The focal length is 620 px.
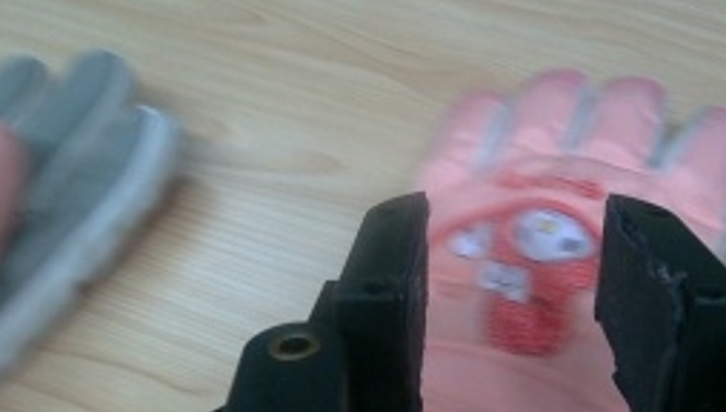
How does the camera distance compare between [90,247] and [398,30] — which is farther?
[398,30]

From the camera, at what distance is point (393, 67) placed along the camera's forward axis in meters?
0.273

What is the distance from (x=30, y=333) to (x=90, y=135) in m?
0.067

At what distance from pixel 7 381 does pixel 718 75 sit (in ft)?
0.968

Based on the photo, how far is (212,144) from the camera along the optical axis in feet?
0.841

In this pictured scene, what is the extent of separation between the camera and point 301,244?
228 mm

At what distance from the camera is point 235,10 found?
0.299 metres

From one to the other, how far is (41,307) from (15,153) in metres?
0.047

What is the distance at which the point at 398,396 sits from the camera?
3.00 inches

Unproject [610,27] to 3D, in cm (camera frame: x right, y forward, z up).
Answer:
(11.5, 27.9, 8.4)

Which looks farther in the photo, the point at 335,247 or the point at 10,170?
the point at 335,247

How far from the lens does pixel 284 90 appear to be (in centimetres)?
27.0

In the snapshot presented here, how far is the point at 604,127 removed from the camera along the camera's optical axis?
0.669 ft

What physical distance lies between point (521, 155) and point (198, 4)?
181 millimetres

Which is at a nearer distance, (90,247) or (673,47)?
(90,247)

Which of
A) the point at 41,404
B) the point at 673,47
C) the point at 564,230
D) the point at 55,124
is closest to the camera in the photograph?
the point at 564,230

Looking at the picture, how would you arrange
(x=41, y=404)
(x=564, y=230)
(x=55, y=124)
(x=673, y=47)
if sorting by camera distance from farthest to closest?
(x=673, y=47) > (x=55, y=124) > (x=41, y=404) > (x=564, y=230)

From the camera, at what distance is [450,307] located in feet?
0.613

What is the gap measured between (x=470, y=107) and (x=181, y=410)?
0.457 feet

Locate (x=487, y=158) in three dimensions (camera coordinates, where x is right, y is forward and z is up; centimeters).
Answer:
(4.2, 20.4, 1.6)

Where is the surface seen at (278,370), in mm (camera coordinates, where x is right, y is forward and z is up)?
(-9, 66, -17)

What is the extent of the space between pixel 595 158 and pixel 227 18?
0.604ft

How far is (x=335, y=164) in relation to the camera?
0.247 meters
